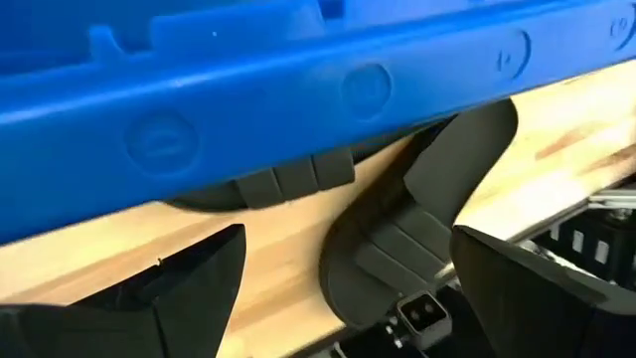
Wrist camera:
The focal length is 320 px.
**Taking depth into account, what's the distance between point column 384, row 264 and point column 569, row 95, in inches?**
9.7 in

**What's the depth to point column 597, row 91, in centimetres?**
31.9 cm

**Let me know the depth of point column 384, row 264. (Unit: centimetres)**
25.0 cm

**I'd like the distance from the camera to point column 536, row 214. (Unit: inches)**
13.9 in

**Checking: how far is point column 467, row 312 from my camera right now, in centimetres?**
33.2 cm

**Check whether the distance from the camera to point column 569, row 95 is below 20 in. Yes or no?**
Yes

